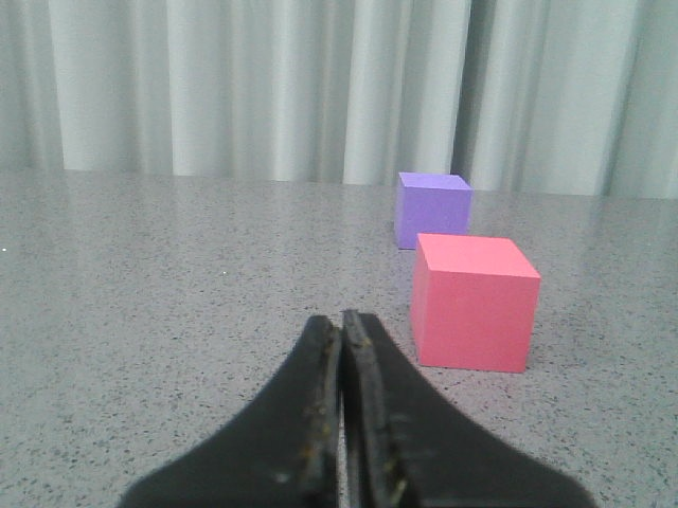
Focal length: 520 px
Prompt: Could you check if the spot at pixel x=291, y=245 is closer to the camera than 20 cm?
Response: No.

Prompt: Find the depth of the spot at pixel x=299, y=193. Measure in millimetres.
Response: 654 mm.

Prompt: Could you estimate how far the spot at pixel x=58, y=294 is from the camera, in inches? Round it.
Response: 14 in.

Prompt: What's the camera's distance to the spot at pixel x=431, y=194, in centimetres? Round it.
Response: 46 cm.

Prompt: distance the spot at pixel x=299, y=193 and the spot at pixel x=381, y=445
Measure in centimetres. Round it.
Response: 59 cm.

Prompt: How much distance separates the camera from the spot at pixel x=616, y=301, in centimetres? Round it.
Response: 40 cm.

